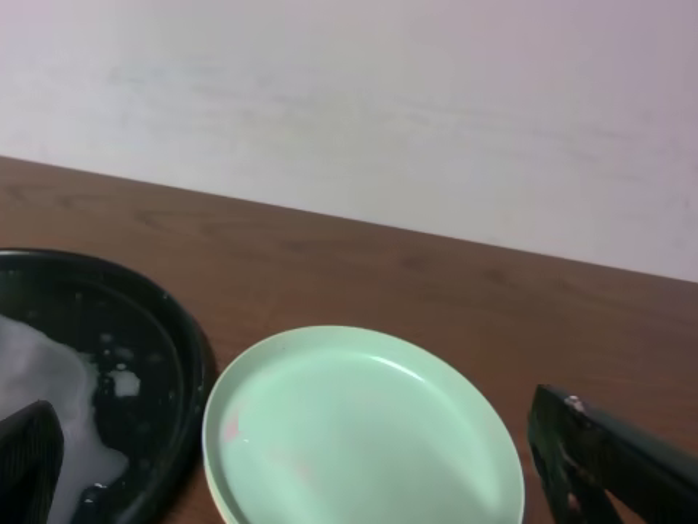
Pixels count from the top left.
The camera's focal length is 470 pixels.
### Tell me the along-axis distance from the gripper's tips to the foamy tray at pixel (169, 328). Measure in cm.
25.3 centimeters along the approach axis.

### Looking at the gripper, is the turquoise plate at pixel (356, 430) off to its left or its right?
My answer: right.

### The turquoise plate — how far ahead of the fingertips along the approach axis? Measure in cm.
Something like 16.1 centimeters.

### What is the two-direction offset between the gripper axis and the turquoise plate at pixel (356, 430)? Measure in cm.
Move 4.8 centimeters to the right and 15.6 centimeters down.

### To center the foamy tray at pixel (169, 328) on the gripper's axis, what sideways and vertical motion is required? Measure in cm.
The alignment correction needed for the foamy tray at pixel (169, 328) in the gripper's own frame is 9.2 centimeters to the left and 13.8 centimeters down.

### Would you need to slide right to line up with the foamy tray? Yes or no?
no

